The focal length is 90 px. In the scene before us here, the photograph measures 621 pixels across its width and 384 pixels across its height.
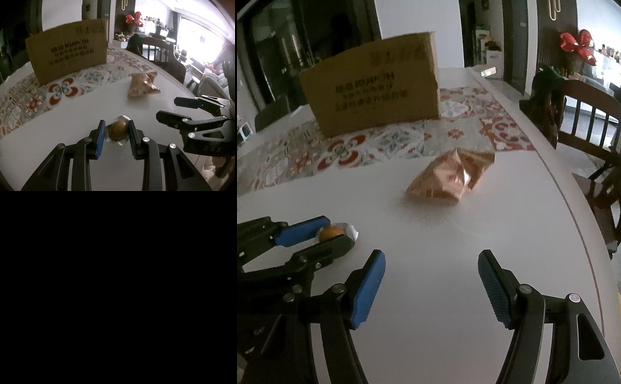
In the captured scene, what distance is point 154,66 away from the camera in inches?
11.81

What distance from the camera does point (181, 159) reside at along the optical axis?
0.150 ft

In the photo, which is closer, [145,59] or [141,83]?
[141,83]

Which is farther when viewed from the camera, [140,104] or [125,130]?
[140,104]

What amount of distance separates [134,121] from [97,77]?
14.9cm

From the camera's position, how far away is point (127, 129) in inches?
4.37

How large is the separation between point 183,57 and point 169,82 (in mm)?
2283

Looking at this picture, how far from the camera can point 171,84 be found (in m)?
0.238

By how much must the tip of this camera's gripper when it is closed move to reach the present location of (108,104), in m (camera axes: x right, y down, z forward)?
(-0.015, -0.026, 0.043)

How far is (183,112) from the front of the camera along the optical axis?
17.1cm

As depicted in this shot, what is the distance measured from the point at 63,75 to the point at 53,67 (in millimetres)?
45

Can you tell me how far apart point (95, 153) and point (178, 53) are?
246.7 cm

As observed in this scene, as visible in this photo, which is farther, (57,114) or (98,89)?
(98,89)

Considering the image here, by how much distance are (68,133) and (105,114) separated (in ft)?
0.242

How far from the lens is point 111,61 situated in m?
0.297

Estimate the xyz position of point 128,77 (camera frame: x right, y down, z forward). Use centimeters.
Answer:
(3.2, -6.0, 23.7)

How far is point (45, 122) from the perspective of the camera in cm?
13.3

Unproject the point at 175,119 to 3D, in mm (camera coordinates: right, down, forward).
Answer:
(75, 25, 95)

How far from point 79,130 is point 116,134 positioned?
67 millimetres

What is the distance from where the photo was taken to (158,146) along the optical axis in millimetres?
69

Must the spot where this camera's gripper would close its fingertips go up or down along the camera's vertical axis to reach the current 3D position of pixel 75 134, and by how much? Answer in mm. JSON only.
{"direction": "down", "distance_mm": 21}

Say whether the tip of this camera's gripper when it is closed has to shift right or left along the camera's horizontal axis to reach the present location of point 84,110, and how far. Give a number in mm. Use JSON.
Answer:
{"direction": "left", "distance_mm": 58}

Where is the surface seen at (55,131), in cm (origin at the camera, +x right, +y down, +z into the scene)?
(-10.7, 5.6, 12.4)

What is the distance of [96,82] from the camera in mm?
216

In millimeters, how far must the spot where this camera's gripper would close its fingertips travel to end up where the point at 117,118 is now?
7

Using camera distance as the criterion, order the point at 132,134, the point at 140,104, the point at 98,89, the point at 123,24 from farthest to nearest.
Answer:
the point at 123,24 → the point at 98,89 → the point at 140,104 → the point at 132,134

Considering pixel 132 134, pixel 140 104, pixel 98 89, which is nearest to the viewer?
pixel 132 134
